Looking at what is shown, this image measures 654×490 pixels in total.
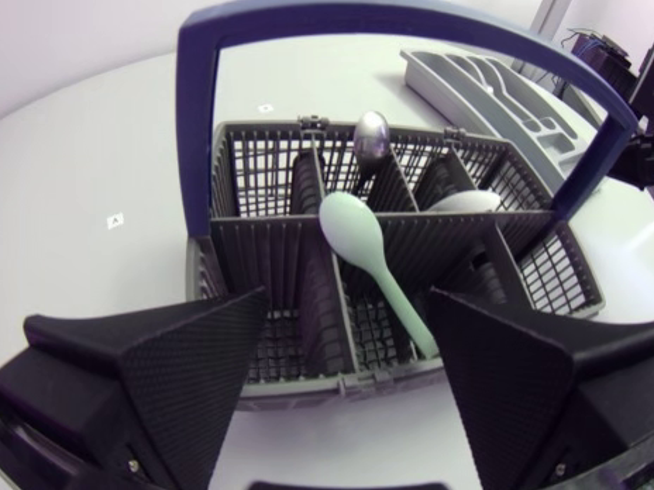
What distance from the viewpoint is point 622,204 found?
416 mm

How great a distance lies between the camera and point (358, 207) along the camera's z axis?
0.144m

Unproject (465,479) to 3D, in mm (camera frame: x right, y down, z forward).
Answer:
(99, 180, 176)

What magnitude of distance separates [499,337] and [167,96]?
0.469m

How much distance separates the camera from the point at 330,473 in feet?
0.578

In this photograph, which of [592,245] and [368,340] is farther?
[592,245]

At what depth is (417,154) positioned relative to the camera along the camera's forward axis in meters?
0.214

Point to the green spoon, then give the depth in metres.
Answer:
(368, 249), 0.147 metres

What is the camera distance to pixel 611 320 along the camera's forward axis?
0.875 ft

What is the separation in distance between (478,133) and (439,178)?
23.2 cm

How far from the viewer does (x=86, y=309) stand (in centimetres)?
20.8

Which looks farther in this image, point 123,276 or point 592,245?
point 592,245

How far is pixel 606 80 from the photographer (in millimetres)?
753

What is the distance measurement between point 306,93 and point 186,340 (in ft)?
1.385

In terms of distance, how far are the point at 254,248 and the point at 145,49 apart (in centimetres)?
53.7

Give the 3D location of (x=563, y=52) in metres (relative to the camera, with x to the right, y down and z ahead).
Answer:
(0.083, -0.066, 0.074)

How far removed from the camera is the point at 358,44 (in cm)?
56.2

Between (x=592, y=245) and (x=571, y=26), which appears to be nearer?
(x=592, y=245)
